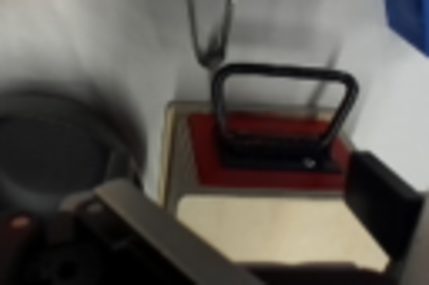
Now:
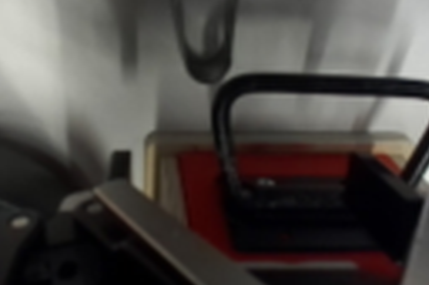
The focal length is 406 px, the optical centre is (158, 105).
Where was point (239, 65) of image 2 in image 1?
[230, 57]
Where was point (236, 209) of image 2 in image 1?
[224, 146]
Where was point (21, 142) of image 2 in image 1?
[85, 103]
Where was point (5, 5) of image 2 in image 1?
[85, 15]
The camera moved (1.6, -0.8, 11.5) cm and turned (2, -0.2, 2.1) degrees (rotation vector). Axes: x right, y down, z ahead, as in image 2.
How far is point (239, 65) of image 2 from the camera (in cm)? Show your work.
Same point in image 1: (230, 57)
Lens distortion: small
Corrected for the turn = (230, 57) rotated by (-2, 0.2, -2.1) degrees = (230, 69)
Parallax in x = 230 - 239 = -9 px, too small to triangulate
Estimated depth ≈ 20.7 cm
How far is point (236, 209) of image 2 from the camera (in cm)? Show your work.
Same point in image 1: (224, 146)
Lens distortion: small
Corrected for the turn = (224, 146) rotated by (-2, 0.2, -2.1) degrees = (227, 158)
Parallax in y = 158 - 209 = -51 px
Pixels from centre = 158 - 105 = 53 px
Depth = (focal length · move down - pixels from centre · move ahead) / parallax = (406 · (-0.8) - 53 · 11.5) / (-51) = (-324.8 - 609.5) / (-51) = -934.3 / (-51) = 18.3 cm
